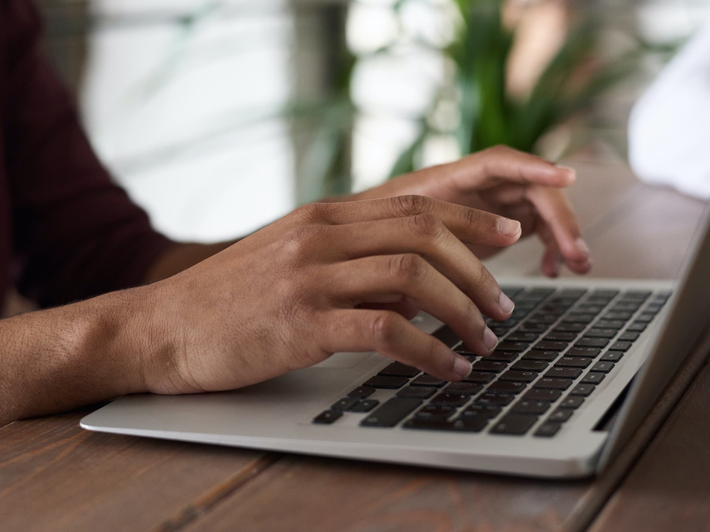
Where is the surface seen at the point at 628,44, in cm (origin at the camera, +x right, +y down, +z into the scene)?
(96, -78, 271)

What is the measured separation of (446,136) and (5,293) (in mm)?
1558

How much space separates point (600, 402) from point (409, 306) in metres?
0.16

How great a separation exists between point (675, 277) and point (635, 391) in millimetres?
466

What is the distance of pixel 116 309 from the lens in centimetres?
52

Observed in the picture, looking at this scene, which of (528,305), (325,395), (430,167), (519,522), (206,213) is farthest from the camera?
(206,213)

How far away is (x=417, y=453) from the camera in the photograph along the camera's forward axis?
36 centimetres

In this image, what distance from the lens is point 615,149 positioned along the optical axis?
7.48ft

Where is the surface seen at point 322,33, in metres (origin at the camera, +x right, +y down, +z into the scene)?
(-0.13, -0.89, 2.95)

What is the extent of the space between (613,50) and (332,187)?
1107 millimetres

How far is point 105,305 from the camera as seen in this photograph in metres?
0.52

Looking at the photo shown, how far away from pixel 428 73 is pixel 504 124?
333mm

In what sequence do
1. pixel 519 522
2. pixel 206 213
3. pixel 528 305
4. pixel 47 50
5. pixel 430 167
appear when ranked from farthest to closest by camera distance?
pixel 206 213
pixel 47 50
pixel 430 167
pixel 528 305
pixel 519 522

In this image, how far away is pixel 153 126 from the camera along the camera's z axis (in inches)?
103

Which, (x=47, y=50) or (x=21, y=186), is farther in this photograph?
(x=47, y=50)

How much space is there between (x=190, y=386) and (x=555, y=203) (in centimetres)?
40

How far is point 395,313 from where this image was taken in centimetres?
43

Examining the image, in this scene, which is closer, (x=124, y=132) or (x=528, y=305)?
(x=528, y=305)

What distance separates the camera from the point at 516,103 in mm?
2251

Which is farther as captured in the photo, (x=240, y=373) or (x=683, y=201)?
(x=683, y=201)

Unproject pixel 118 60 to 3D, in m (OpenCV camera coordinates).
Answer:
(-0.76, -0.66, 2.49)

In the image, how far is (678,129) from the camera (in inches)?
44.3

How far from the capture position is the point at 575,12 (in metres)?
2.72
